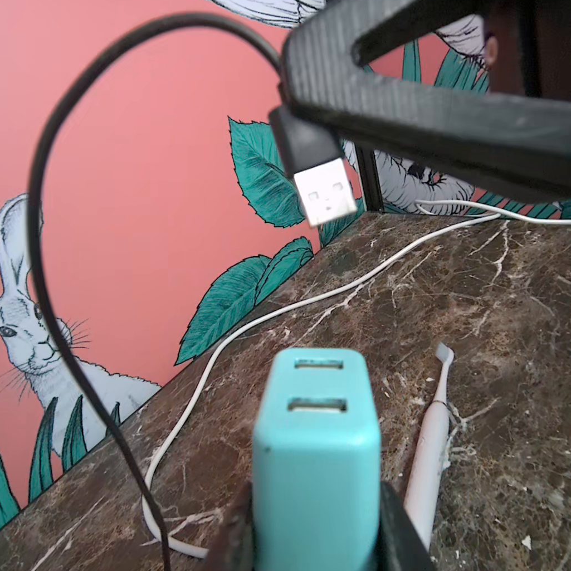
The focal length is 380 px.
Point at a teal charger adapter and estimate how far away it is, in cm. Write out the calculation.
Position in the image: (315, 488)
Edges: (252, 486), (379, 488)
Size in pixels = √((379 − 252)² + (488 − 486)²) = 127 px
Actual size ≈ 2.5 cm
Depth = focal length × actual size / size in pixels = 380 × 2.5 / 127 = 7.5 cm
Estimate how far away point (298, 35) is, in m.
0.082
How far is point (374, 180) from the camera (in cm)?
85.9
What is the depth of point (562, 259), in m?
0.517
